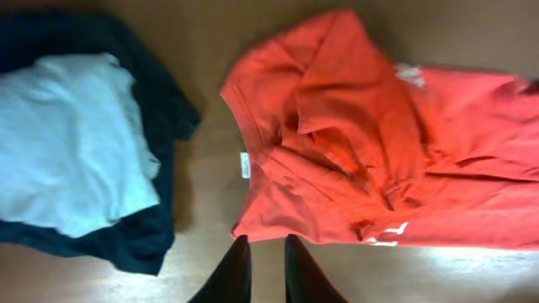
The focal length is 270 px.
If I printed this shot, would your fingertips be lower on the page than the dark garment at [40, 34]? yes
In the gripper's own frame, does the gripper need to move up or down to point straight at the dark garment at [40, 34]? up
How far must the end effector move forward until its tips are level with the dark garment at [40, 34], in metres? 0.245 m
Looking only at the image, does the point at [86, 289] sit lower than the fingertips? yes
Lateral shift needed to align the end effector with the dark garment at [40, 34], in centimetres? 24.7 cm left
